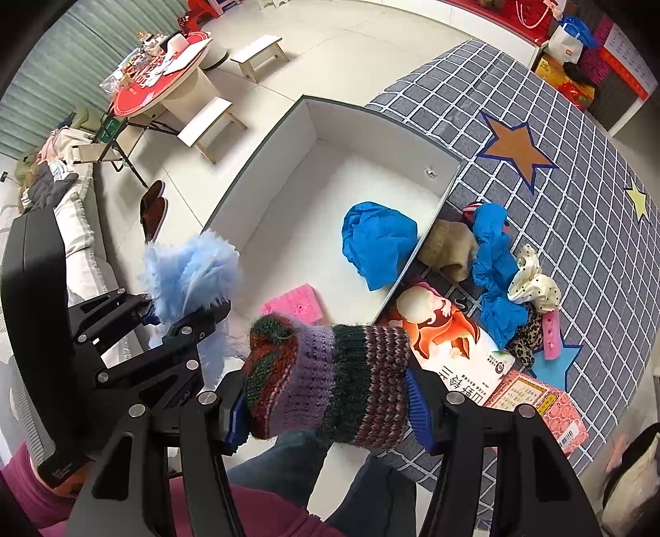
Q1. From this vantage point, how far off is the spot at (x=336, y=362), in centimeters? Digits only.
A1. 9.8

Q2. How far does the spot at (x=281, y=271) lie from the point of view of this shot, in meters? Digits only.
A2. 0.326

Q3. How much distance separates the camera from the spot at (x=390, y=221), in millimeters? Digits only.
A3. 259

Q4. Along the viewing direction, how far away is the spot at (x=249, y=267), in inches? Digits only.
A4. 13.2

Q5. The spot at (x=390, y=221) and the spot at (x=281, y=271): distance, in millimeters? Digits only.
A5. 151

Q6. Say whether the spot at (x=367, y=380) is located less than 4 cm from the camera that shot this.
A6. No.

